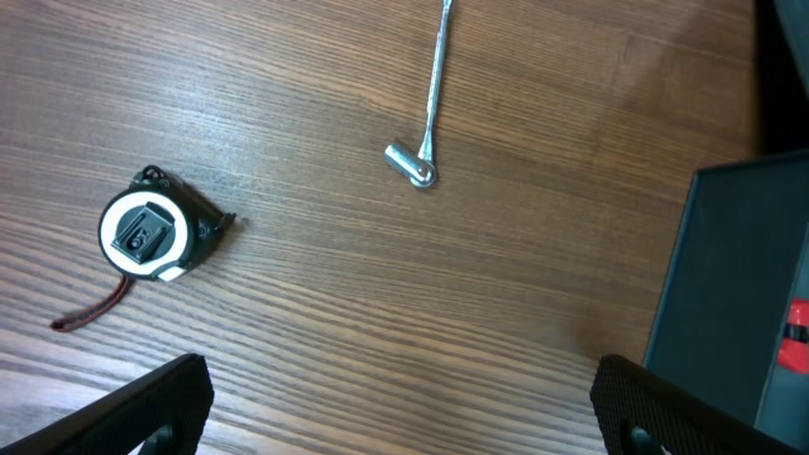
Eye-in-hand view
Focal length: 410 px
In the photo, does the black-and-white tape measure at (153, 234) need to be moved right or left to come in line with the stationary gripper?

Right.

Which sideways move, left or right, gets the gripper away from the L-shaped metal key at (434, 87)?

Left.

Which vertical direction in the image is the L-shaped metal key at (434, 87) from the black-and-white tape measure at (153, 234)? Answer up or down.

Up.

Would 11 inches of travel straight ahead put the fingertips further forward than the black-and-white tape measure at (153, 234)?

Yes.

